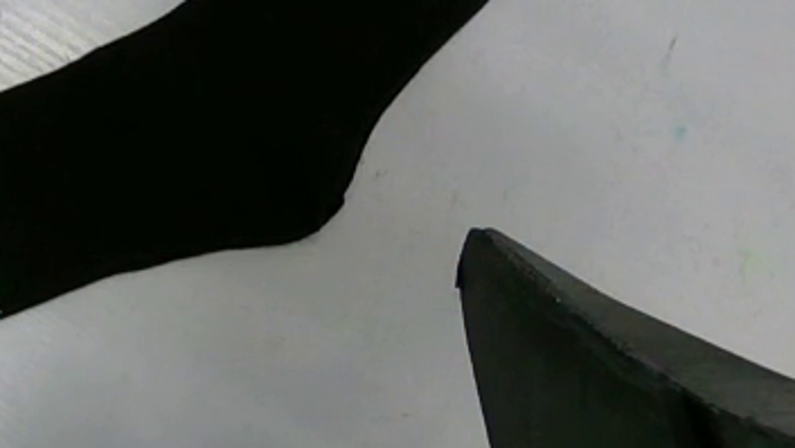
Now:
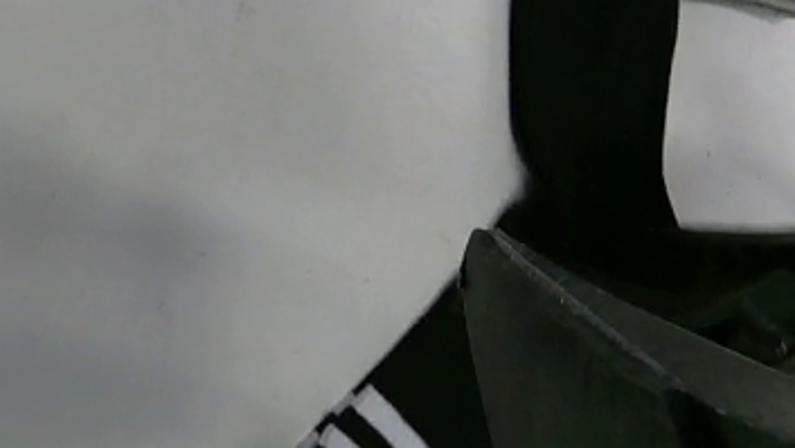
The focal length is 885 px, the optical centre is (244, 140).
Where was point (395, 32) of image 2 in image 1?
[593, 234]
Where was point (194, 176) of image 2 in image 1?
[403, 338]
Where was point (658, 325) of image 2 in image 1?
on the gripper
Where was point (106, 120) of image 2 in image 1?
[333, 277]
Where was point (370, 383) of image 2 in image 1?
out of view
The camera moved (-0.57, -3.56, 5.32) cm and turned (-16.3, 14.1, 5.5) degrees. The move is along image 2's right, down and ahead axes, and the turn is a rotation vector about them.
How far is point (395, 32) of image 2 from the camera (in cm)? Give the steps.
In image 1: (593, 234)
Lens distortion: small
Corrected for the turn = (593, 234) rotated by (16.3, -14.1, -5.5) degrees = (357, -41)
Parallax in y = -41 - 32 = -73 px
Pixels from centre = -41 - 140 = -181 px
Depth = (focal length * move down - pixels from centre * move ahead) / parallax = (885 * (-3.56) - (-181) * 5.32) / (-73) = (-3150.6 - (-962.92)) / (-73) = -2187.68 / (-73) = 30.0 cm
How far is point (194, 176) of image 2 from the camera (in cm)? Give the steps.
In image 1: (403, 338)
Lens distortion: small
Corrected for the turn = (403, 338) rotated by (16.3, -14.1, -5.5) degrees = (187, 76)
Parallax in y = 76 - 176 = -100 px
Pixels from centre = 76 - 140 = -64 px
Depth = (focal length * move down - pixels from centre * move ahead) / parallax = (885 * (-3.56) - (-64) * 5.32) / (-100) = (-3150.6 - (-340.48)) / (-100) = -2810.12 / (-100) = 28.1 cm
